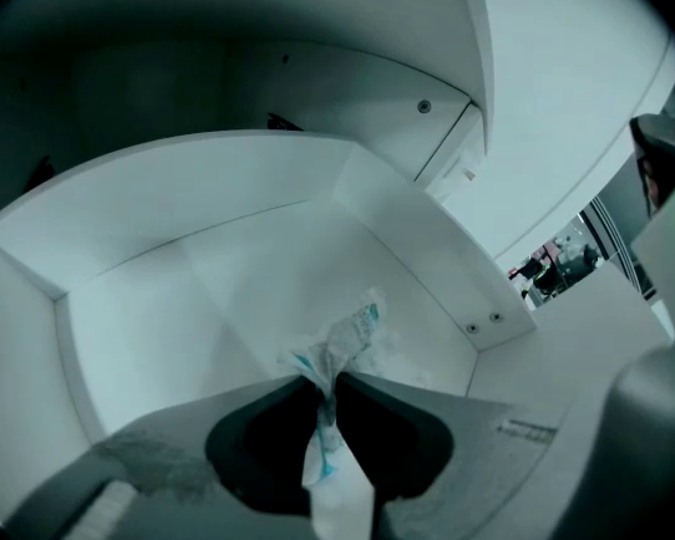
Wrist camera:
I'm trying to figure out if the spot at pixel (294, 103) or the drawer floor located at (203, 291) is closer to the camera. Which?
the drawer floor located at (203, 291)
Please report the distance between the lens and the spot at pixel (482, 203).
432 mm
I want to know how far the spot at pixel (160, 159) is from the camera.
76 mm
Tell me the distance between the spot at pixel (351, 271) and the drawer floor located at (203, 291).
131 mm
Estimate the camera's range to the spot at pixel (351, 271).
185 mm
depth from camera for the spot at pixel (400, 327)
170 mm
